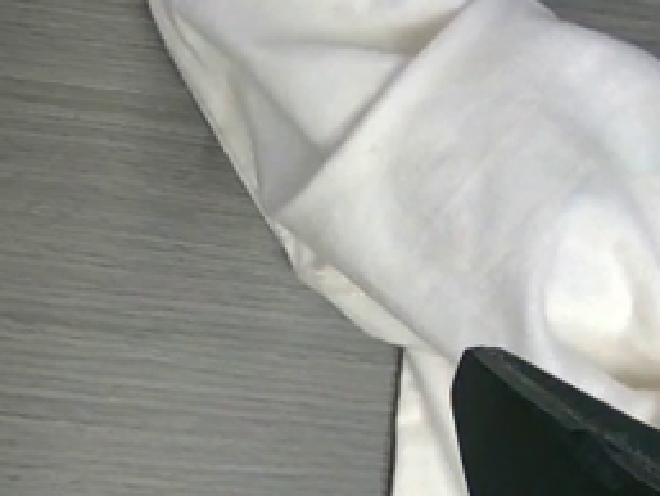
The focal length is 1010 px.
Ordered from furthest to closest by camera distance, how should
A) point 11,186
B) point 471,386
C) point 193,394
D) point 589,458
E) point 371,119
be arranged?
point 193,394
point 11,186
point 371,119
point 471,386
point 589,458

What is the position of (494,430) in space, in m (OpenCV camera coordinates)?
(0.021, 0.024, 0.137)

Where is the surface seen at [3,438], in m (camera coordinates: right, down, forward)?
(-0.099, 0.058, 0.298)

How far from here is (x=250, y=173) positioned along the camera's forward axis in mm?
285

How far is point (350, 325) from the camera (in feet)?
1.044

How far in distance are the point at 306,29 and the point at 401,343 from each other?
0.325 ft

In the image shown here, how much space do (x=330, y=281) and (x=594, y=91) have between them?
9.0 cm

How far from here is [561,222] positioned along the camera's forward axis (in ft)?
0.846

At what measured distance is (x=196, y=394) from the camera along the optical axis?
12.19 inches

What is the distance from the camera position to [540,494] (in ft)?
0.399

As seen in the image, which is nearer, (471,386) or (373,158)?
(471,386)

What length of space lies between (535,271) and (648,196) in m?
0.036

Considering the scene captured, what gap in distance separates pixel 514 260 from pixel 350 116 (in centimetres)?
5.4

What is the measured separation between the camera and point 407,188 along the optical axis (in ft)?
0.846

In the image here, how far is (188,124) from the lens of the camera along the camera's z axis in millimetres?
297

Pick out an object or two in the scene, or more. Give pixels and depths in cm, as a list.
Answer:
- cream shirt (440,132): 25.7 cm

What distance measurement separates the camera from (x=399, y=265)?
262 mm

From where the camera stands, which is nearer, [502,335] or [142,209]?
[502,335]
